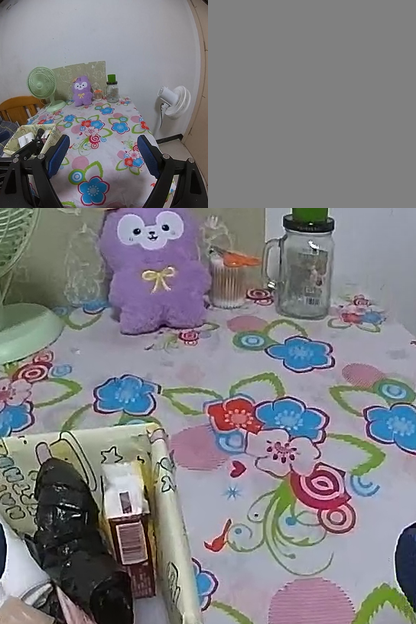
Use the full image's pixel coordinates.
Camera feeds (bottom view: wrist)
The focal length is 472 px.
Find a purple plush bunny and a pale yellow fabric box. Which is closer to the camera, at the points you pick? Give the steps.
Purple plush bunny: pixel (149, 267), depth ~ 60.8 cm
Pale yellow fabric box: pixel (41, 585), depth ~ 22.5 cm
Comparison: 22.5 < 60.8
Answer: pale yellow fabric box
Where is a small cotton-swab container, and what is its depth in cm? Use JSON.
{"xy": [230, 282], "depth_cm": 67.8}
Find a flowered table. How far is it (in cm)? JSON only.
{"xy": [267, 461], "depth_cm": 40.3}
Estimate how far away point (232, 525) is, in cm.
34.2
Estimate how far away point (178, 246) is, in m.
0.621
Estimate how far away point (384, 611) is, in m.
0.267
